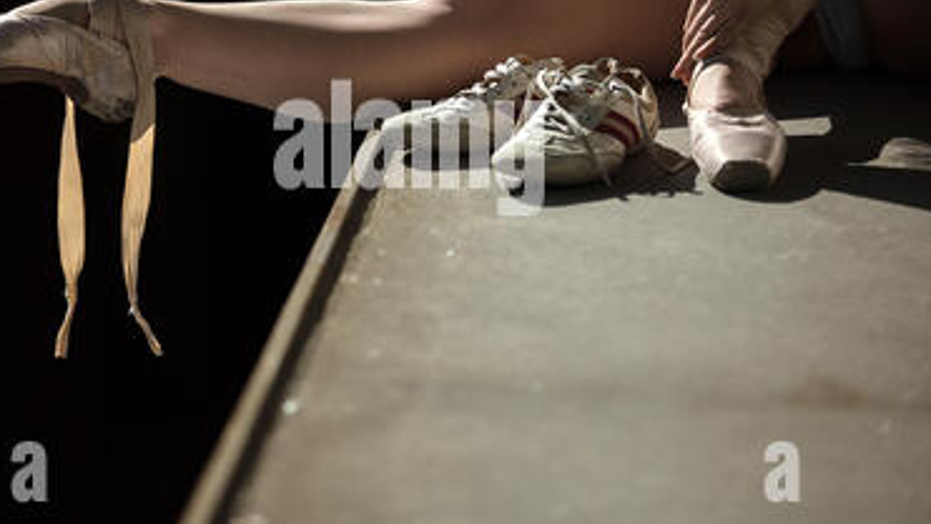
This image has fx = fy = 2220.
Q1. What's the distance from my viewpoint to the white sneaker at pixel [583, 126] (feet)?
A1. 7.0 feet.

